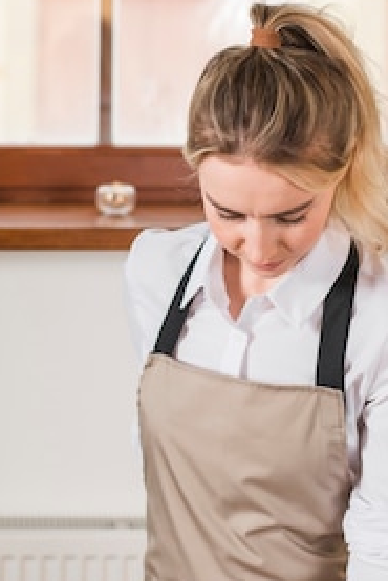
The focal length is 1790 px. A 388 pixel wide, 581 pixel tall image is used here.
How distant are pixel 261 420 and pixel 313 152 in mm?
354

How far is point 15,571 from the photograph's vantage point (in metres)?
3.18

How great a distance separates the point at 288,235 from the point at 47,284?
128 centimetres

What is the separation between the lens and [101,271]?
3.23m

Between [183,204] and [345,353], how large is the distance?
52.6 inches

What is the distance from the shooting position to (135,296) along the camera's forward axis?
233 centimetres

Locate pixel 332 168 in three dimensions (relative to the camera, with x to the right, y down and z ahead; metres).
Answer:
(0.15, -0.14, 1.99)

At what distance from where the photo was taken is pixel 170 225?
10.4 ft

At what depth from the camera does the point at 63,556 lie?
3.19 m

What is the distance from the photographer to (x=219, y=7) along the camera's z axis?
346cm

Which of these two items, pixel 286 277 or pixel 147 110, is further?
pixel 147 110

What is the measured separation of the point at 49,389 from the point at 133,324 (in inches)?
36.5

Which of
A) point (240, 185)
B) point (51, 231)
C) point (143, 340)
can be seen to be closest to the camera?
point (240, 185)

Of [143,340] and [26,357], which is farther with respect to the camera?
[26,357]

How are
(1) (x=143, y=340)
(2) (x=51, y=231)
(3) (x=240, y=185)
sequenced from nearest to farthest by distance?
(3) (x=240, y=185)
(1) (x=143, y=340)
(2) (x=51, y=231)

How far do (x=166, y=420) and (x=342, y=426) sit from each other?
0.23 meters

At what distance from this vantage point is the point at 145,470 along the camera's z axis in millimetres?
2300

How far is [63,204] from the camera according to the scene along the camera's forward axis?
340 centimetres

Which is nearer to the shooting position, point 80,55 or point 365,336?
point 365,336

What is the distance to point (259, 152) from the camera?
195 centimetres

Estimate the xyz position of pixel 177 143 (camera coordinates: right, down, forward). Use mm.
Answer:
(-33, -283, 3451)

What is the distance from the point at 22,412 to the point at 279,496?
1.20 metres

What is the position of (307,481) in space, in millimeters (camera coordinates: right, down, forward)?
(135, 227, 2129)
